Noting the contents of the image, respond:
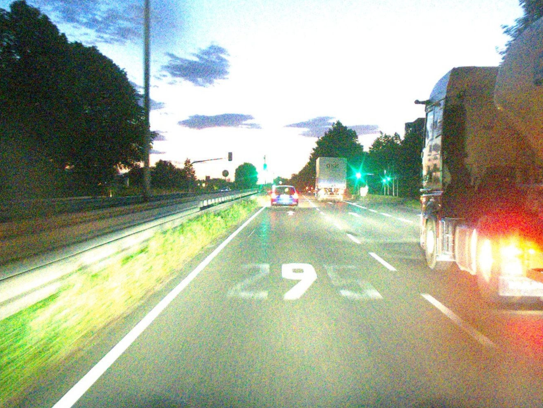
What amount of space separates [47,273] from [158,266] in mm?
3528

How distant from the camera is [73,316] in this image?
20.8 feet

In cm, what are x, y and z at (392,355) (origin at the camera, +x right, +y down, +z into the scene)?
(111, 132, 609)

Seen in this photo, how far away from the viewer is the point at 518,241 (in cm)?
787

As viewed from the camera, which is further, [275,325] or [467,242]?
[467,242]

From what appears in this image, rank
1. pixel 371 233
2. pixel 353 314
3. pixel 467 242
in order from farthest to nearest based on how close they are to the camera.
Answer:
pixel 371 233 > pixel 467 242 > pixel 353 314

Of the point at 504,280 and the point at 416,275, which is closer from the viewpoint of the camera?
the point at 504,280

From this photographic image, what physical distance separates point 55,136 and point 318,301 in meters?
40.9

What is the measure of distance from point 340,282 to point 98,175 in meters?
54.4

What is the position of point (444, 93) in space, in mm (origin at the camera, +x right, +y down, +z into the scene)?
(3216, -1953, 12194)

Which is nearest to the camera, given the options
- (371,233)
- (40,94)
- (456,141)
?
(456,141)

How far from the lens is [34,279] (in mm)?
6205

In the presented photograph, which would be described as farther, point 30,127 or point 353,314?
point 30,127

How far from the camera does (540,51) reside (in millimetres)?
7274

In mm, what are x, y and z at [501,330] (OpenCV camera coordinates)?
(2469, 1298, 7093)

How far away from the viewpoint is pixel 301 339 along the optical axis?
266 inches

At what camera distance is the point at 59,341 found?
613cm

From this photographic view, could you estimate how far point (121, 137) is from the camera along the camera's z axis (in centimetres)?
6068

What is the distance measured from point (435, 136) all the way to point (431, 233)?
1.81 metres

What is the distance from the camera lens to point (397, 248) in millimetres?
16918

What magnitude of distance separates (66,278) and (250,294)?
3.02 meters

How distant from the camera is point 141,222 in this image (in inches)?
460

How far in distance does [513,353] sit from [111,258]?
5513 millimetres
